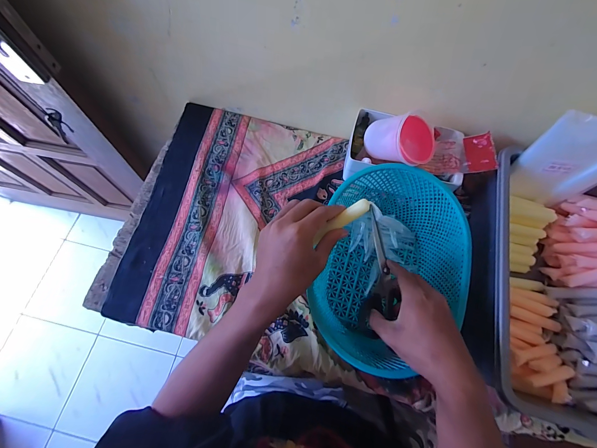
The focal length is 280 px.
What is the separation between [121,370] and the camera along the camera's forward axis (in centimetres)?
104.7

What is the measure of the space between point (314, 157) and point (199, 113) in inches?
10.37

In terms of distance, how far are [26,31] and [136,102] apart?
21.9 centimetres

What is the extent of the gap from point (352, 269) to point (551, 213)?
0.349m

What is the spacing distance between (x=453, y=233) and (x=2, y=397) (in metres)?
1.468

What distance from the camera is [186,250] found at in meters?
0.491

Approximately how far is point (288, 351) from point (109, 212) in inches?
37.97

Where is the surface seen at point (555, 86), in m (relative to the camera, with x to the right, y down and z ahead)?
(0.375, -0.200, 0.410)

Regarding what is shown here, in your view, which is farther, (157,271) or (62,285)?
(62,285)

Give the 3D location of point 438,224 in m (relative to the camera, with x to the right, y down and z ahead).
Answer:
(0.233, 0.001, 0.470)

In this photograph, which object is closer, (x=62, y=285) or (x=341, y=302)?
(x=341, y=302)

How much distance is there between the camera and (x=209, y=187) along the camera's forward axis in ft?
1.752

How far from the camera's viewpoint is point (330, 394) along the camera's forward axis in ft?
1.679

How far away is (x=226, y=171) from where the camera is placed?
54.9 centimetres

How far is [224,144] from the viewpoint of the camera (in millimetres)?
572

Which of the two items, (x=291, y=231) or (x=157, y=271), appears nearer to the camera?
(x=291, y=231)

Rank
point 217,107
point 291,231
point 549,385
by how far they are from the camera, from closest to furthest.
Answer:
1. point 291,231
2. point 549,385
3. point 217,107

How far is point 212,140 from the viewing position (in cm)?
57.2

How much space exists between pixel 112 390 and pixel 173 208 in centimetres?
92.7

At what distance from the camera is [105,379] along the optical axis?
1.017m

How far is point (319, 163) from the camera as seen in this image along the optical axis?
56.8 cm

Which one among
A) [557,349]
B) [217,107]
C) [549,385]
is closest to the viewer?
[549,385]

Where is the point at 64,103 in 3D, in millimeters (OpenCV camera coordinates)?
(-441, -227, 530)
